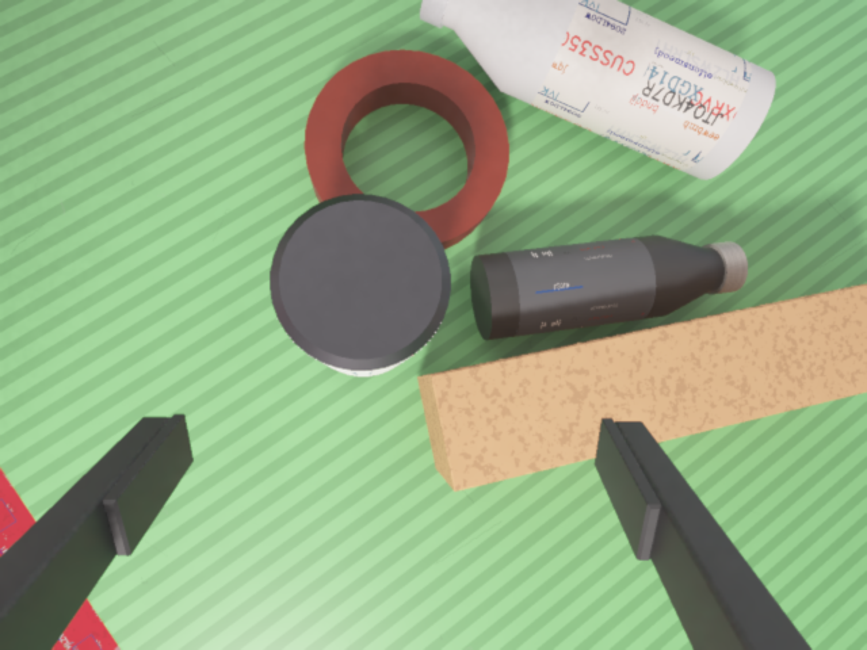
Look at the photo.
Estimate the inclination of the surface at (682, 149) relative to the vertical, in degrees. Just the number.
13
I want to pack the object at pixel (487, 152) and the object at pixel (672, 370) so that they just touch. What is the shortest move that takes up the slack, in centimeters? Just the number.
7.0
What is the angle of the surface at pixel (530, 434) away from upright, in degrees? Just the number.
90
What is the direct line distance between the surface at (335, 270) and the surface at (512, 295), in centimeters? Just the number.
11.4
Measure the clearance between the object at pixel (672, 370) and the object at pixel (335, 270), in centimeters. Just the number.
1.2
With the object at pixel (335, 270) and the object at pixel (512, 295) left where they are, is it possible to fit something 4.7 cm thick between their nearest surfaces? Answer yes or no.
no
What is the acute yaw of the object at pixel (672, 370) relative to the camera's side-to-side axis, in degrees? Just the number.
12
